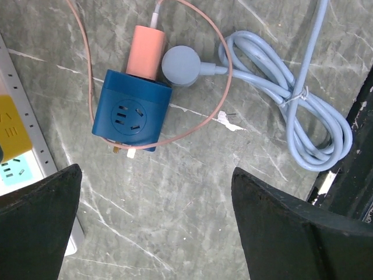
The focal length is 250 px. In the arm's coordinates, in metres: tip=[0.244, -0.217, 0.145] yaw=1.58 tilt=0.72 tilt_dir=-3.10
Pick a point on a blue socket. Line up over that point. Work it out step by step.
Blue socket: at (131, 116)
Going straight down, the gripper lands at: (165, 137)
Gap right in the image: about -0.027 m
Gap up in the image: about 0.026 m
Image right, in the arm's axes = (cos(yaw), sin(yaw)) = (cos(1.58), sin(1.58)) = (-0.009, 1.000)
Image up, in the arm's axes = (-sin(yaw), cos(yaw)) = (-1.000, -0.009)
Move = gap right * image right + gap up * image up = -0.027 * (-0.009, 1.000) + 0.026 * (-1.000, -0.009) = (-0.026, -0.027) m
Goal = tip + move = (0.244, -0.217) + (-0.026, -0.027) = (0.218, -0.244) m
Distance to move = sqrt((-0.026)^2 + (-0.027)^2) = 0.037 m
Already lined up (within 0.02 m)? 0.037 >= 0.02, so no
